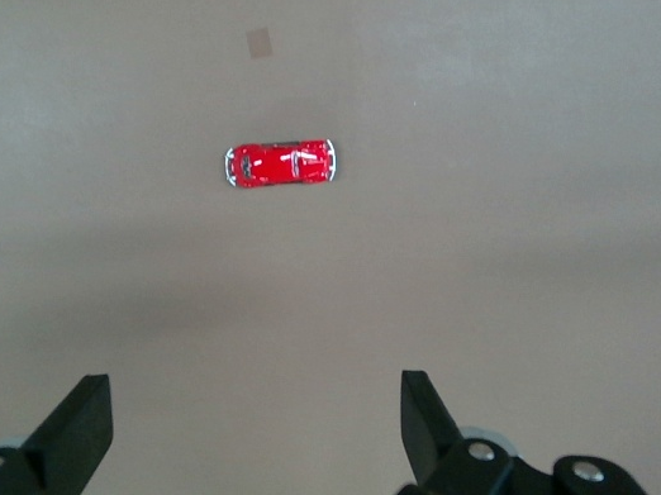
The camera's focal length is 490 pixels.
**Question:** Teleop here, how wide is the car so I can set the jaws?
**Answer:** around 1.6 inches

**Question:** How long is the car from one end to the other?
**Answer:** around 4.7 inches

